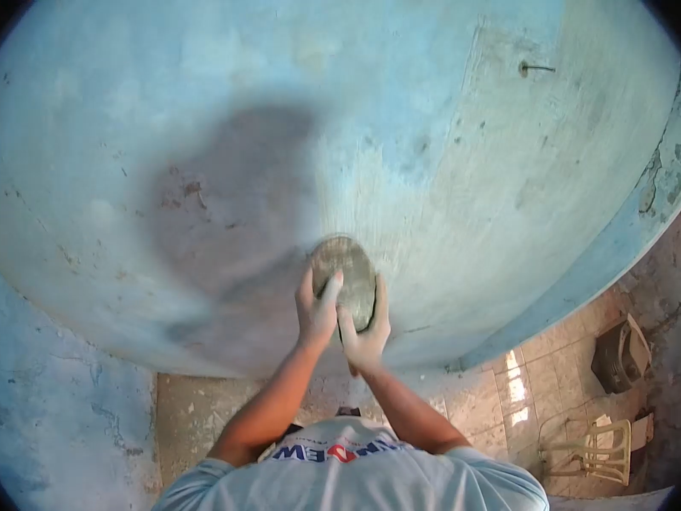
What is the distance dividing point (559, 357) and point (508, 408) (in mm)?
615

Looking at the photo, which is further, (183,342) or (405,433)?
(183,342)

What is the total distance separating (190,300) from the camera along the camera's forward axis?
0.59 metres

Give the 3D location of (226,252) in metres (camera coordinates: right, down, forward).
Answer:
(-0.211, -0.006, 0.453)

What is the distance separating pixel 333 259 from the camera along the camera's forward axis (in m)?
0.43

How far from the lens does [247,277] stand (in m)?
0.53

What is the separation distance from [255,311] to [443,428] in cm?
53.2

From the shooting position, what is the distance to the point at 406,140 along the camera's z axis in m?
0.31

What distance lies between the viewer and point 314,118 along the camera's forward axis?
277mm

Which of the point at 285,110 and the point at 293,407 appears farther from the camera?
the point at 293,407

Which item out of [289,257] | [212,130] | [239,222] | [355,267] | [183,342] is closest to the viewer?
[212,130]

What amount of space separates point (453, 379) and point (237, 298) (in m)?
1.38

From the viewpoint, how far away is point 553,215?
43.9 centimetres

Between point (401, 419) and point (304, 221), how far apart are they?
38.0 cm

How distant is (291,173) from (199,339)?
0.73 metres

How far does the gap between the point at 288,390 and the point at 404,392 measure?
7.86 inches

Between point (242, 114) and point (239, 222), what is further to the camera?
point (239, 222)

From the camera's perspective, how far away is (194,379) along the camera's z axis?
1323mm

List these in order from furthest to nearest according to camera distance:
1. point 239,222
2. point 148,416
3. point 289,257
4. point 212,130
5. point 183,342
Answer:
point 148,416
point 183,342
point 289,257
point 239,222
point 212,130

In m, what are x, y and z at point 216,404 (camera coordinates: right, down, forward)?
(-0.738, 0.880, 1.241)

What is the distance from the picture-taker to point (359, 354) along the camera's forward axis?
40.9cm

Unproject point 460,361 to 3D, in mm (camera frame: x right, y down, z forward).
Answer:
(735, 643, 1383)

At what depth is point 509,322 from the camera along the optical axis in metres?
0.93
